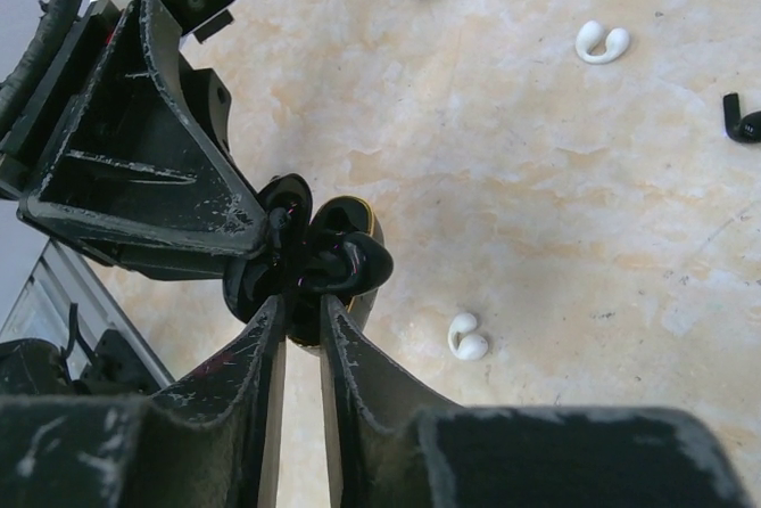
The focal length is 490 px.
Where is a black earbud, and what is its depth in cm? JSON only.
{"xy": [753, 129], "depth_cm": 23.5}
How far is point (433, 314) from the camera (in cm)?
31.5
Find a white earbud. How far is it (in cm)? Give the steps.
Location: (468, 345)
Edge pixels: (468, 313), (468, 359)
Span in pixels = 359 − 313 = 46 px
Physical span ≈ 2.7 cm
Depth = focal length × physical span / span in pixels = 490 × 2.7 / 46 = 28.8 cm
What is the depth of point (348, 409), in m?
0.07
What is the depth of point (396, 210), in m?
0.35
